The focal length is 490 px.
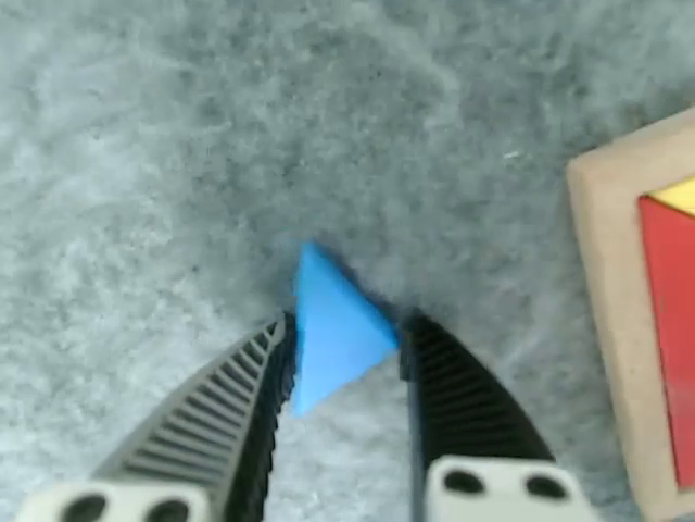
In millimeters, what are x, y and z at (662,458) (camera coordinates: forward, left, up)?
(141, -92, -56)

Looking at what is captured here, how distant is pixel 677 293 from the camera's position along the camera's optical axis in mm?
112

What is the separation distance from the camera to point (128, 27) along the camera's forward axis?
0.302 ft

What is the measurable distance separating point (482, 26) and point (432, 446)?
78mm

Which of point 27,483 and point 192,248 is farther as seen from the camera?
point 27,483

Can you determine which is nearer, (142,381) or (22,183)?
(22,183)

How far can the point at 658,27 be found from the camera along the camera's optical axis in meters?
0.096

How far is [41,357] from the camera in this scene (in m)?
0.122

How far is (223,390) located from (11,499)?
10.2 centimetres

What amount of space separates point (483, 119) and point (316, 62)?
0.036m

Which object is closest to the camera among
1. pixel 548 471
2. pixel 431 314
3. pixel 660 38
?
pixel 548 471

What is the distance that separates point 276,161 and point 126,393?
0.242 feet

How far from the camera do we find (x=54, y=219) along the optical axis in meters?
0.106

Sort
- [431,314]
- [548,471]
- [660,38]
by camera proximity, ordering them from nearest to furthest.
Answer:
[548,471], [660,38], [431,314]

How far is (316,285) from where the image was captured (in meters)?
0.112

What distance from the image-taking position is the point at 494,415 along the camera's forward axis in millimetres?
91

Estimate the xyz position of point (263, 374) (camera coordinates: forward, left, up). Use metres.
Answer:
(0.101, 0.017, -0.023)

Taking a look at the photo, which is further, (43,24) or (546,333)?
(546,333)

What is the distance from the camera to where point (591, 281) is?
4.59 inches

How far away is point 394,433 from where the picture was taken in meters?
0.142

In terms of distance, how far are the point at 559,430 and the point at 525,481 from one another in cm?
7.9

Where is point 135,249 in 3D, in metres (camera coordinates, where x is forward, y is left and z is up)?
(0.111, 0.047, 0.003)
